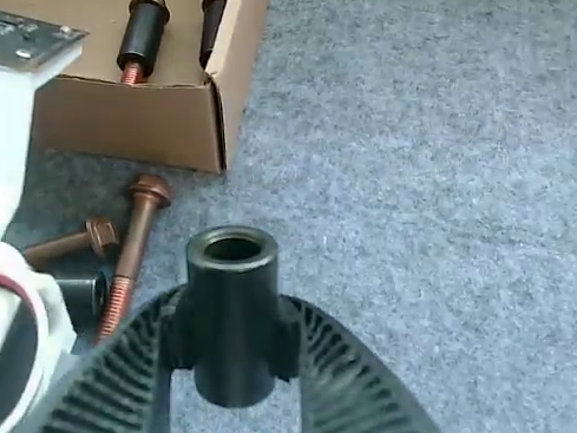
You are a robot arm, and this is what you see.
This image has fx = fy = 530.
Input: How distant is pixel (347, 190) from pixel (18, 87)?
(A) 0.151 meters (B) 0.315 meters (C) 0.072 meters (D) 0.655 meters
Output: (A)
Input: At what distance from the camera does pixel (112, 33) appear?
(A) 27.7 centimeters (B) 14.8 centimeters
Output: (A)
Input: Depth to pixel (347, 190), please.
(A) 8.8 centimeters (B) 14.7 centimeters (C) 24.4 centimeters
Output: (C)
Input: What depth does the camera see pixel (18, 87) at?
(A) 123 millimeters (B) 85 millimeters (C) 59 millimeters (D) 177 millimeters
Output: (A)
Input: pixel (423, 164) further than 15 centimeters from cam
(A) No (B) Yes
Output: (B)
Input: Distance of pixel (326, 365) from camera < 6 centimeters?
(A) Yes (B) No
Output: (B)
